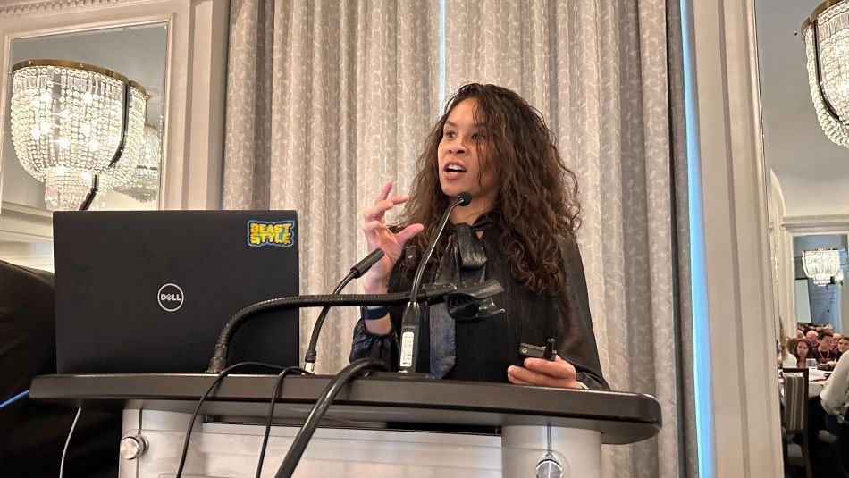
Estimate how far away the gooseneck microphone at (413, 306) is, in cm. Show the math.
Opposite edges: (462, 193), (401, 372)
Real size parallel to the image plane: about 21.2 cm
Size in pixels = sqrt((462 - 401)^2 + (372 - 193)^2) = 189 px
Focal length: about 690 px
Distance = focal length * real size / size in pixels = 690 * 21.2 / 189 = 77.4 cm
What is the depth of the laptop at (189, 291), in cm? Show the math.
Opposite edges: (55, 293), (300, 290)
Real size parallel to the image plane: about 30.2 cm
Size in pixels = sqrt((300 - 55)^2 + (293 - 290)^2) = 245 px
Distance = focal length * real size / size in pixels = 690 * 30.2 / 245 = 85.1 cm
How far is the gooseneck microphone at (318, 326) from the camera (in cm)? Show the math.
Opposite edges: (375, 248), (303, 368)
Real size parallel to the image plane: about 18.9 cm
Size in pixels = sqrt((375 - 303)^2 + (368 - 248)^2) = 140 px
Distance = focal length * real size / size in pixels = 690 * 18.9 / 140 = 93.1 cm
